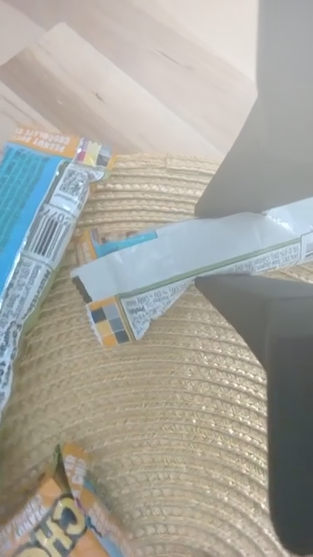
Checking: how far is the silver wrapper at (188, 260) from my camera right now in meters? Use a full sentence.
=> Relative to the camera, the silver wrapper at (188, 260) sits at a depth of 0.095 meters.
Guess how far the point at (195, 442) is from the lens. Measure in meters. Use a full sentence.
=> From the lens, the point at (195, 442) is about 0.101 meters away.
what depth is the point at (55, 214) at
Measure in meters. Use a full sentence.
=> From the lens, the point at (55, 214) is about 0.092 meters away.
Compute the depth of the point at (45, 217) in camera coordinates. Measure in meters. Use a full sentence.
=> The camera is separated from the point at (45, 217) by 0.091 meters.
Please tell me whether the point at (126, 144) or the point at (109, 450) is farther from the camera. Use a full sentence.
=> Between the point at (126, 144) and the point at (109, 450), the more distant from the lens is the point at (126, 144).
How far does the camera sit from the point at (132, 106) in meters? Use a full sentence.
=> The point at (132, 106) sits 0.131 meters from the camera.
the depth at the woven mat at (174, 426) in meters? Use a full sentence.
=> The scene depth at the woven mat at (174, 426) is 0.101 meters.
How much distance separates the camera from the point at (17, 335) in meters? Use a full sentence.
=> The distance between the lens and the point at (17, 335) is 0.087 meters.
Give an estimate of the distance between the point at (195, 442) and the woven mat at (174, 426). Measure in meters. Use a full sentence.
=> A straight line from the point at (195, 442) to the woven mat at (174, 426) would be 0.010 meters long.
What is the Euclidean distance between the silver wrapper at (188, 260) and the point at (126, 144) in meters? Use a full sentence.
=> As the crow flies, the silver wrapper at (188, 260) to the point at (126, 144) is 0.066 meters.
